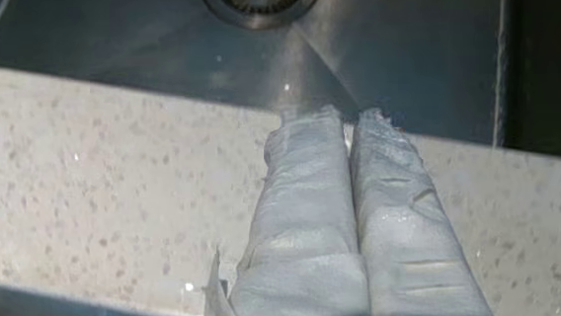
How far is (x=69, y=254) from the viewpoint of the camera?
25.5cm

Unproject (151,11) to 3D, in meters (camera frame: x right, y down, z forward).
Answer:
(-0.123, -0.139, 0.606)

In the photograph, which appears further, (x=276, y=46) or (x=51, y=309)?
(x=276, y=46)

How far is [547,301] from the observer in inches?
9.46

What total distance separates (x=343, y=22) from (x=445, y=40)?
0.096 meters

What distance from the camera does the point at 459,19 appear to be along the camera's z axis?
59.0 cm

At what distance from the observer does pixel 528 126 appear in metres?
0.474

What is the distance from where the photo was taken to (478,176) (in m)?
0.266

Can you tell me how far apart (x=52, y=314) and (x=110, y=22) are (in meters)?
0.389

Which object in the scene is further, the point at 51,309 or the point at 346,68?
the point at 346,68

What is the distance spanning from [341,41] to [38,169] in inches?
14.43

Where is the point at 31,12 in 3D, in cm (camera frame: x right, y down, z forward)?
(-23.9, -13.9, 60.7)

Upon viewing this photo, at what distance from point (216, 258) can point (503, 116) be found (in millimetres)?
364

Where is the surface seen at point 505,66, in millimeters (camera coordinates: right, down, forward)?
(198, -81, 561)

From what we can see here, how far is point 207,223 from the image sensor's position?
25.9cm

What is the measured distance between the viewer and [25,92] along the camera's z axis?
0.960ft

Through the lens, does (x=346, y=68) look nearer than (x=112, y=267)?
No

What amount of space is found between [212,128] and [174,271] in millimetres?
66

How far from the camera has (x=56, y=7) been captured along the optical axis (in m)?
0.610

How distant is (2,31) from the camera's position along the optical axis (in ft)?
1.949

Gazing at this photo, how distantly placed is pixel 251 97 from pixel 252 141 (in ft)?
0.938
